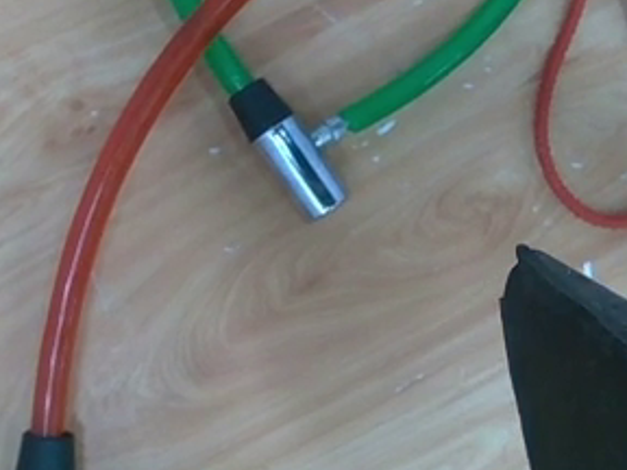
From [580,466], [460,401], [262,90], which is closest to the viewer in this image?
[580,466]

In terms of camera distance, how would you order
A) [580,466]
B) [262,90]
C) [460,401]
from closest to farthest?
[580,466]
[262,90]
[460,401]

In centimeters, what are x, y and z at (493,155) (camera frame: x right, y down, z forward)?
(7.2, -3.3, 38.7)

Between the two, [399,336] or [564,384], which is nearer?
[564,384]

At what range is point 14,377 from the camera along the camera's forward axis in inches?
14.46

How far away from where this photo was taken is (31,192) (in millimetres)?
370

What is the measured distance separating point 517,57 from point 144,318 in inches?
7.27

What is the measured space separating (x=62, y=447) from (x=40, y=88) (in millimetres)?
140

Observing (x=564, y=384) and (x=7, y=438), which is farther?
(x=7, y=438)

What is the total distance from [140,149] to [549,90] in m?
0.167

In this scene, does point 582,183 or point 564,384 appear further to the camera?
point 582,183

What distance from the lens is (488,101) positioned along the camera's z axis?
1.273ft

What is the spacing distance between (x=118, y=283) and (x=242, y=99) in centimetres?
8.8

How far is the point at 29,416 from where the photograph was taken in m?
0.367

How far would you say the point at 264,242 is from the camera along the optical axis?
1.240 ft

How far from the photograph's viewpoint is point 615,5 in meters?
0.394

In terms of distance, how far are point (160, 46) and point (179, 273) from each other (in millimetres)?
92

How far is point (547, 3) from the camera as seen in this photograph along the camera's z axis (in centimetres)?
39.1

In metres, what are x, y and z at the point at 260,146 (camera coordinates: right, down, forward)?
(-0.021, -0.034, 0.360)

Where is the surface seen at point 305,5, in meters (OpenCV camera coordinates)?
(-0.003, -0.095, 0.382)

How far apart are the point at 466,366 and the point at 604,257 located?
7.1 centimetres

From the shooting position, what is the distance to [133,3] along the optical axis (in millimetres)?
375

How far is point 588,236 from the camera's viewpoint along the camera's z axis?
39.0 centimetres
